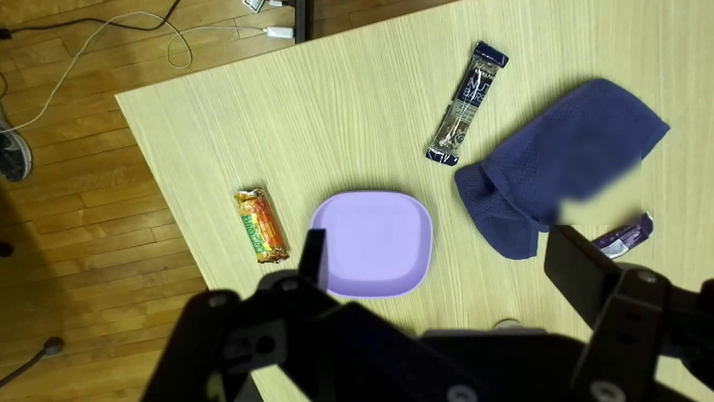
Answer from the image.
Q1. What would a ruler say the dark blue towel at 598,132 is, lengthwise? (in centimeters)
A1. 27.3 centimeters

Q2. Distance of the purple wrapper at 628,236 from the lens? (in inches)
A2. 24.4 inches

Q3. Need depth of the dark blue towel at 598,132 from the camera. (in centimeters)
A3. 56.8 centimeters

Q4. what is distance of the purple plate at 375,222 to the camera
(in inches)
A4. 24.8 inches

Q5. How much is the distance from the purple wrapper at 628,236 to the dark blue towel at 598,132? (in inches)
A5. 7.0 inches

